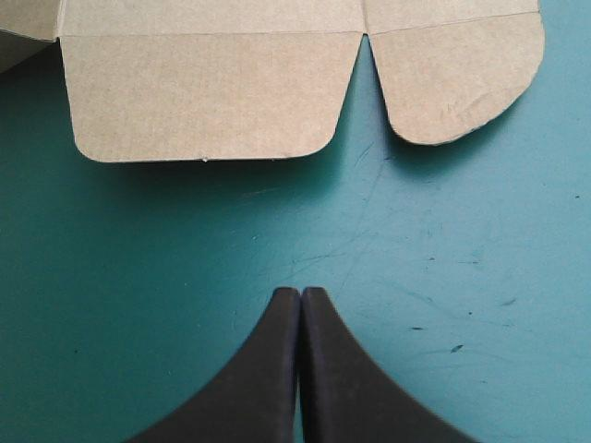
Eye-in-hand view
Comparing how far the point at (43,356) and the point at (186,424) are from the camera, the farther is the point at (43,356).
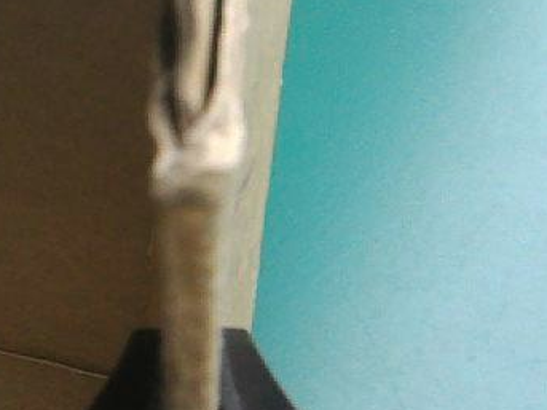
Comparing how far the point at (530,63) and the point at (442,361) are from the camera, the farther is the point at (530,63).
